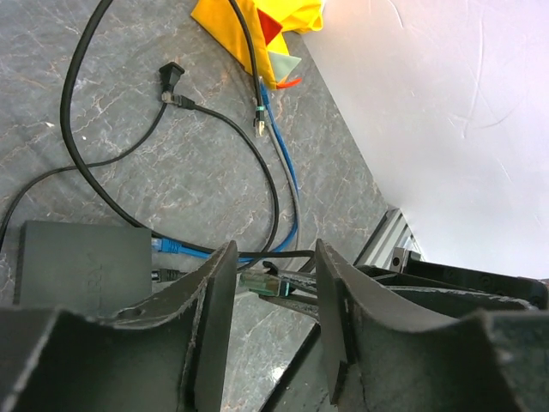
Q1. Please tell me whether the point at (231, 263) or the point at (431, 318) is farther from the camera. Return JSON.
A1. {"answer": "point at (231, 263)"}

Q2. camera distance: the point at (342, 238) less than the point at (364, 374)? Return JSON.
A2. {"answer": false}

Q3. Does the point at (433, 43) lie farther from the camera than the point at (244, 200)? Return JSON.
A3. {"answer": true}

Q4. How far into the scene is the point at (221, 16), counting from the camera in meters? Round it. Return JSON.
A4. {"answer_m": 0.45}

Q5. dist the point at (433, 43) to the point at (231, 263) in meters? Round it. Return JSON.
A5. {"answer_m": 0.63}

